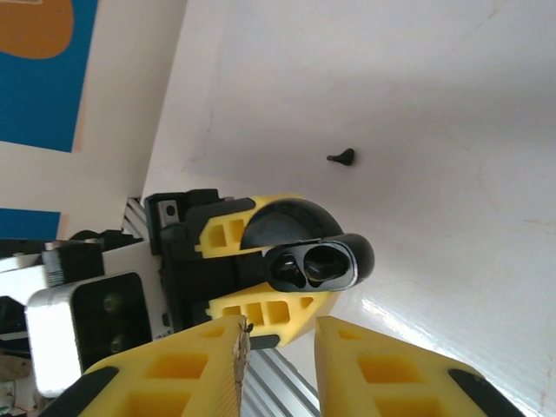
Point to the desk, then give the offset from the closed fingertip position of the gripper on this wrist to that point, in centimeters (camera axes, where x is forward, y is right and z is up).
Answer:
(434, 130), offset (17.1, 12.3, 9.4)

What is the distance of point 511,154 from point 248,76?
33.6 centimetres

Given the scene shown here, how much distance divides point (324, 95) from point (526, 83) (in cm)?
17.8

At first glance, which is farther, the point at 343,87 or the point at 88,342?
the point at 343,87

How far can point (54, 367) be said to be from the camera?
4.89 inches

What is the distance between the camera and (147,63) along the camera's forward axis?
68.3cm

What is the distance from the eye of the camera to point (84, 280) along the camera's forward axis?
5.80 inches

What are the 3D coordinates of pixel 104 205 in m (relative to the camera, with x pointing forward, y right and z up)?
(0.727, -0.366, 0.004)

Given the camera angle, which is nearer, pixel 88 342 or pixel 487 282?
pixel 88 342

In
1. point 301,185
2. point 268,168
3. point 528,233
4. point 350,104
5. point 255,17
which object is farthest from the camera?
point 255,17

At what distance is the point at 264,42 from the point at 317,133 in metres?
0.17

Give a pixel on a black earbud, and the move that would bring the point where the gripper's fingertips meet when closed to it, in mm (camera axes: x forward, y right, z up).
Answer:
(343, 156), offset (223, 62, 81)

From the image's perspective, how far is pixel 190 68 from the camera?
0.59 meters

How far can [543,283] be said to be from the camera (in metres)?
0.21

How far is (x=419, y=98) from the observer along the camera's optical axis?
0.907ft

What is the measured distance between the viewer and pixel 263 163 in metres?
0.42

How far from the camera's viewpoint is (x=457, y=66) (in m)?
0.26

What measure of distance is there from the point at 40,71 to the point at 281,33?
17.64 inches

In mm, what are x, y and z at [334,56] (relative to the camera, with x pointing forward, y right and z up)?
(349, 61, 156)
